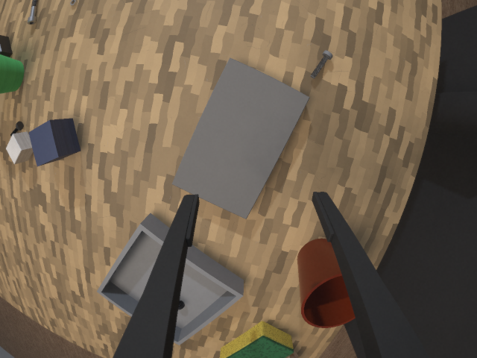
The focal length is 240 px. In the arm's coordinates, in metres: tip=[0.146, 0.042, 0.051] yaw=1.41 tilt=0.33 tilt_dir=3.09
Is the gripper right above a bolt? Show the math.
Bolt: pixel (322, 63)
Spot straight below the gripper: (251, 159)
Error right in the picture ≈ 0.079 m
Error up in the picture ≈ 0.105 m
Picture right, in the arm's axes = (cos(yaw), sin(yaw)) = (cos(1.41), sin(1.41)) = (0.160, 0.987)
Picture up, in the arm's axes = (-sin(yaw), cos(yaw)) = (-0.987, 0.160)
Move = error right × picture right + error up × picture up = 0.079 × (0.160, 0.987) + 0.105 × (-0.987, 0.160) = (-0.091, 0.095) m
Target = tip + move = (0.146, 0.042) + (-0.091, 0.095) = (0.055, 0.137) m
Length of the move = √((-0.091)² + 0.095²) = 0.132 m
Lined up (within 0.02 m)? 0.132 ≥ 0.02, so no
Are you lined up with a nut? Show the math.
Nut: pixel (73, 1)
Spot straight below the gripper: (251, 159)
Error right in the picture ≈ -0.243 m
Error up in the picture ≈ 0.233 m
Picture right, in the arm's axes = (cos(yaw), sin(yaw)) = (cos(1.41), sin(1.41)) = (0.160, 0.987)
Picture up, in the arm's axes = (-sin(yaw), cos(yaw)) = (-0.987, 0.160)
Move = error right × picture right + error up × picture up = -0.243 × (0.160, 0.987) + 0.233 × (-0.987, 0.160) = (-0.269, -0.203) m
Target = tip + move = (0.146, 0.042) + (-0.269, -0.203) = (-0.123, -0.161) m
Length of the move = √((-0.269)² + (-0.203)²) = 0.337 m
Lined up (within 0.02 m)? 0.337 ≥ 0.02, so no
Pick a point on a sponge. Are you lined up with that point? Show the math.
Sponge: pixel (259, 344)
Spot straight below the gripper: (251, 159)
Error right in the picture ≈ 0.014 m
Error up in the picture ≈ -0.270 m
Picture right, in the arm's axes = (cos(yaw), sin(yaw)) = (cos(1.41), sin(1.41)) = (0.160, 0.987)
Picture up, in the arm's axes = (-sin(yaw), cos(yaw)) = (-0.987, 0.160)
Move = error right × picture right + error up × picture up = 0.014 × (0.160, 0.987) + (-0.270) × (-0.987, 0.160) = (0.269, -0.029) m
Target = tip + move = (0.146, 0.042) + (0.269, -0.029) = (0.415, 0.013) m
Length of the move = √(0.269² + (-0.029)²) = 0.271 m
Lined up (within 0.02 m)? 0.271 ≥ 0.02, so no
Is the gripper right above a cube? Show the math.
Cube: pixel (54, 141)
Spot straight below the gripper: (251, 159)
Error right in the picture ≈ -0.229 m
Error up in the picture ≈ 0.033 m
Picture right, in the arm's axes = (cos(yaw), sin(yaw)) = (cos(1.41), sin(1.41)) = (0.160, 0.987)
Picture up, in the arm's axes = (-sin(yaw), cos(yaw)) = (-0.987, 0.160)
Move = error right × picture right + error up × picture up = -0.229 × (0.160, 0.987) + 0.033 × (-0.987, 0.160) = (-0.069, -0.221) m
Target = tip + move = (0.146, 0.042) + (-0.069, -0.221) = (0.077, -0.179) m
Length of the move = √((-0.069)² + (-0.221)²) = 0.232 m
Lined up (within 0.02 m)? 0.232 ≥ 0.02, so no
